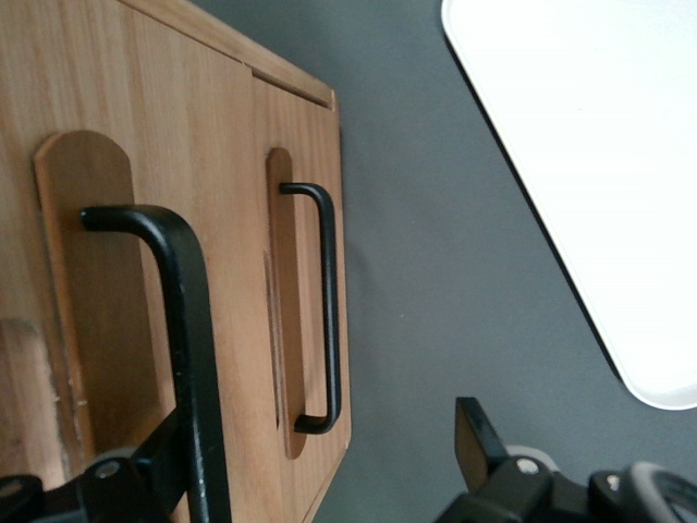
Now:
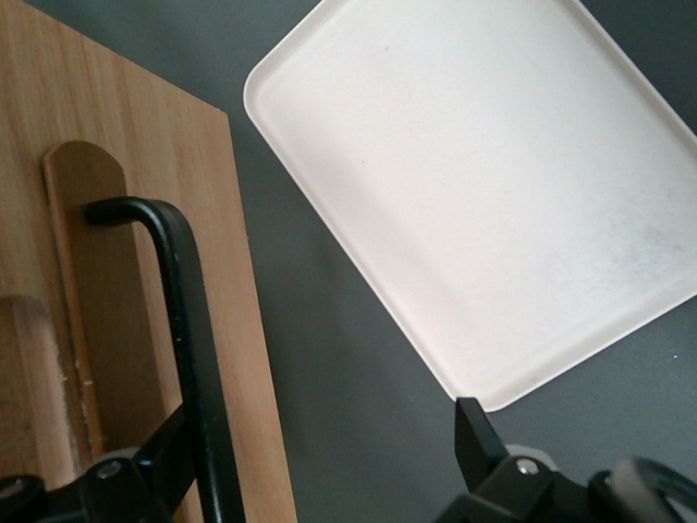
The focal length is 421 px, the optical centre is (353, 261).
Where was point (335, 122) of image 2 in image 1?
[558, 57]
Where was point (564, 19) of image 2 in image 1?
out of view
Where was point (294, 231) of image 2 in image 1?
[475, 180]
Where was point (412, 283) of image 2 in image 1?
[608, 261]
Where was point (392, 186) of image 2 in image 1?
[613, 147]
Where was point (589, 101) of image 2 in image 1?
out of view
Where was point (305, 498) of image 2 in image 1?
[427, 456]
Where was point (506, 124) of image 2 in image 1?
out of view
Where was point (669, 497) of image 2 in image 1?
on the gripper
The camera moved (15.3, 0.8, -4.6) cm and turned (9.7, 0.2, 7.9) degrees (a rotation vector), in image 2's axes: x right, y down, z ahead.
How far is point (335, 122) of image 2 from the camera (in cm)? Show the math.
In image 1: (558, 57)
Lens distortion: small
Without the rotation = (558, 57) rotated by (-9.7, -0.2, -7.9) degrees = (519, 115)
Parallax in x = 519 - 335 = 184 px
Pixels from centre = 519 - 353 = 166 px
Depth = (focal length × move right - pixels from centre × move ahead) / parallax = (421 × 15.3 - 166 × (-4.6)) / 184 = (6441.3 - (-763.6)) / 184 = 7204.9 / 184 = 39.2 cm
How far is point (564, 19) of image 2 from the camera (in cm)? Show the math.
In image 1: out of view, so can't triangulate
Depth by eye ≈ 33.2 cm
